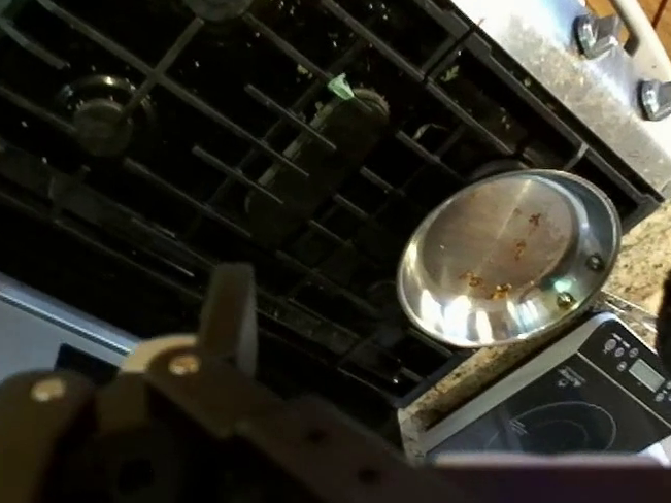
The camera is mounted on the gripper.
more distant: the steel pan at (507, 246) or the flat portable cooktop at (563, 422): flat portable cooktop
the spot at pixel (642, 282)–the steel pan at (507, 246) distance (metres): 0.252
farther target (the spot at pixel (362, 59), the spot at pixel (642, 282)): spot at pixel (642, 282)
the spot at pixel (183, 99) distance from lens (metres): 0.766
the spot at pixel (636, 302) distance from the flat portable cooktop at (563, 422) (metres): 0.213
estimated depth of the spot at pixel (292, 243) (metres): 0.913
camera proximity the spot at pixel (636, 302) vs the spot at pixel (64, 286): spot at pixel (64, 286)
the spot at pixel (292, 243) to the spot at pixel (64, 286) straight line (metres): 0.265
